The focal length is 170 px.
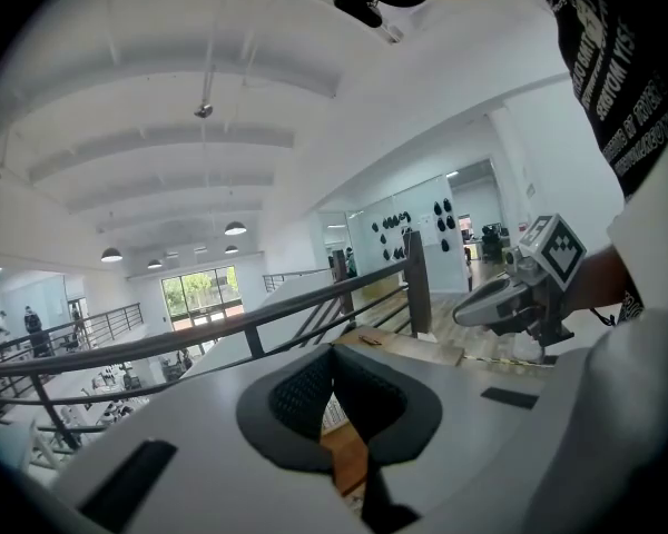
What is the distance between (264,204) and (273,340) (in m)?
4.568

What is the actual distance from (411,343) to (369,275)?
1.963 feet

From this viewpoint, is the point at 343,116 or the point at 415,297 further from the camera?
the point at 343,116

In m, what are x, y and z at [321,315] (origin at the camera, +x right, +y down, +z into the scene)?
(-0.203, 0.781, 2.637)

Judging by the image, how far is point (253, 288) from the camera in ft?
21.443

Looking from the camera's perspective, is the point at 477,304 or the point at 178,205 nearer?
the point at 477,304

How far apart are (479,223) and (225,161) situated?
778.6 cm

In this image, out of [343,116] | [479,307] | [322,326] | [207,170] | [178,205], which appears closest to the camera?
[479,307]

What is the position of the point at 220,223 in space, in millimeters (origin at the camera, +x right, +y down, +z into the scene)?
(-4130, -1598, 5314)

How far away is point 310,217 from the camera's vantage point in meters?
3.761

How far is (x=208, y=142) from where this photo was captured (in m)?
2.151

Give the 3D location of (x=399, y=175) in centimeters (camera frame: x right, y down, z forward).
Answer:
(114.2, -159.2, 259.8)

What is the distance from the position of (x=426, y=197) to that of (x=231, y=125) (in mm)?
4010

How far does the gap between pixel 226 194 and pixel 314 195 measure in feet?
9.949

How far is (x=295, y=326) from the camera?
2364mm

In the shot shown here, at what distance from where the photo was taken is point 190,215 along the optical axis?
393.4 cm

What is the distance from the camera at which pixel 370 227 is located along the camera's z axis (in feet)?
14.672

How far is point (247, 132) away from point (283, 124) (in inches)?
27.77

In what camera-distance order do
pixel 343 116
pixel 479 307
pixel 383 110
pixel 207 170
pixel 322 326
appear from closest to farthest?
pixel 479 307 < pixel 322 326 < pixel 383 110 < pixel 343 116 < pixel 207 170

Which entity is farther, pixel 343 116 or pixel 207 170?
pixel 207 170

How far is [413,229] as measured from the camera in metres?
3.529

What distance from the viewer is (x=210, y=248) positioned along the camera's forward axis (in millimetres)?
5231

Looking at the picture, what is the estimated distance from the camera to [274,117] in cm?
226.1
